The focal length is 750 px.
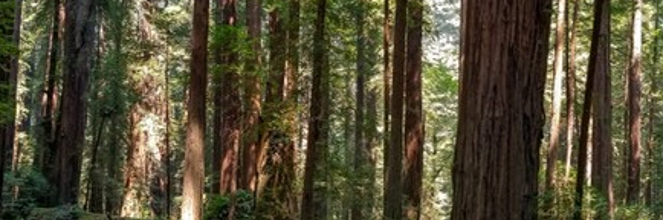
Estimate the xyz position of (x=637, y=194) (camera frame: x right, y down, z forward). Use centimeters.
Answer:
(946, 263, 2209)

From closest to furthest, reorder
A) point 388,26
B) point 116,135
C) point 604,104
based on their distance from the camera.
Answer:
point 388,26 < point 604,104 < point 116,135

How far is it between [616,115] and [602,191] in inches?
740

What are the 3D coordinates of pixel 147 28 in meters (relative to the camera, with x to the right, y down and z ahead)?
(-4.88, -2.20, 21.11)

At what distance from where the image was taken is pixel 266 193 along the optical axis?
14.1 metres

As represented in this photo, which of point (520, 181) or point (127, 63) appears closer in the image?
point (520, 181)

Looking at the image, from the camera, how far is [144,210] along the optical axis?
22412mm

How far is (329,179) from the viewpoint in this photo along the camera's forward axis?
56.9 feet

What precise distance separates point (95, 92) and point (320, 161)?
49.3ft

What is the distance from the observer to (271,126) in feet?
42.9

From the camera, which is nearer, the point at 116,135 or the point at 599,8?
the point at 599,8

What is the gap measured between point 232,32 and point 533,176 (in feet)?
25.4

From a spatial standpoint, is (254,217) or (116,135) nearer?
(254,217)

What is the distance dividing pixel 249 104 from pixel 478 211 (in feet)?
26.0

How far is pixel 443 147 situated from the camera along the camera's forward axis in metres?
38.6

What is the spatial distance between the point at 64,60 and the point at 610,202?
14.4 m

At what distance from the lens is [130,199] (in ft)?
71.5

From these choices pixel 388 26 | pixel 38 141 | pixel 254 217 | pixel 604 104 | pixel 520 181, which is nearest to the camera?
pixel 520 181

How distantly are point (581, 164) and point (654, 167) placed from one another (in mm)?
25160

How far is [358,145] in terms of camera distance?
2392cm

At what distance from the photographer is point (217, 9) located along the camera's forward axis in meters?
27.7

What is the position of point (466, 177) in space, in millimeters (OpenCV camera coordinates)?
(1549, 779, 8436)

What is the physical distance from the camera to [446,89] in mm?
26734
